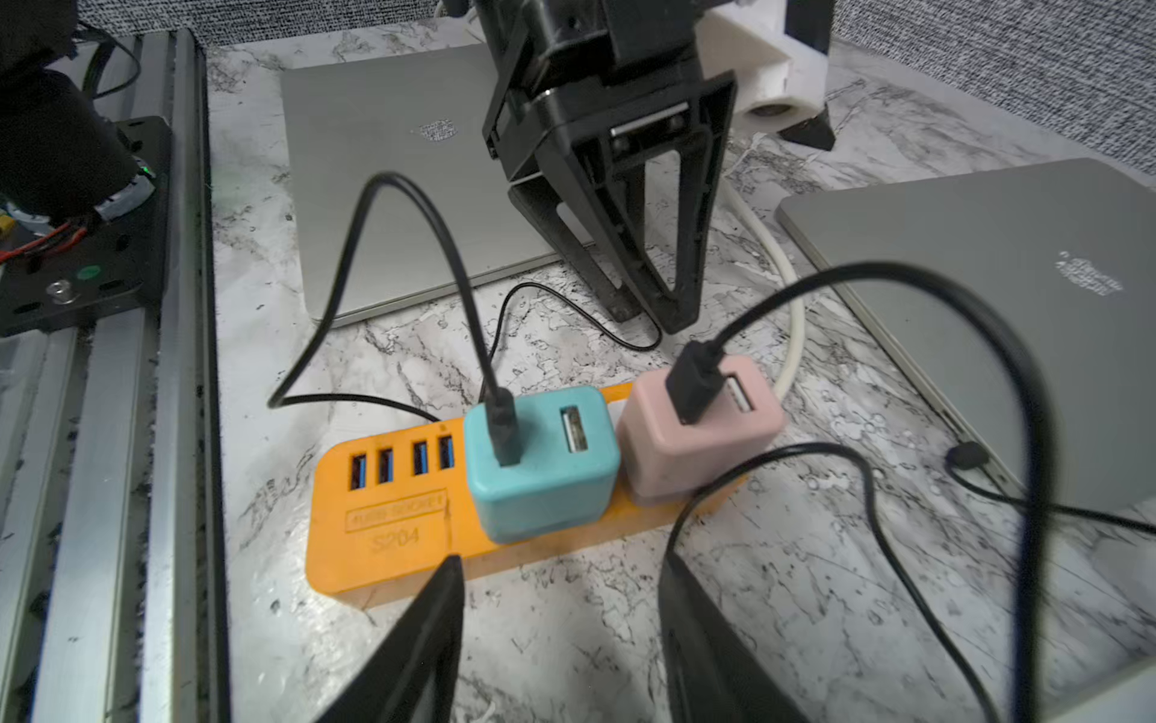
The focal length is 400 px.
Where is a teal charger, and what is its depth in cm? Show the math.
Pixel: (539, 495)
Edges: (467, 481), (616, 443)
Apparent size = sqrt((616 - 467)^2 + (481 - 443)^2) = 154 px
True size ≈ 4.0 cm
Depth = focal length * true size / apparent size = 400 * 4.0 / 154 = 10.4 cm
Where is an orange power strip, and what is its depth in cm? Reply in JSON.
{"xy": [395, 516], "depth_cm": 13.8}
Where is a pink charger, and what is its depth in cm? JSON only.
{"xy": [676, 455], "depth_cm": 11.0}
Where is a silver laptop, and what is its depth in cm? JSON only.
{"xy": [1041, 234], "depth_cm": 28.0}
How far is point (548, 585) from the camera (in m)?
0.156
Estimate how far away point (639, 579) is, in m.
0.159
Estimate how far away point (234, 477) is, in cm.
17.4
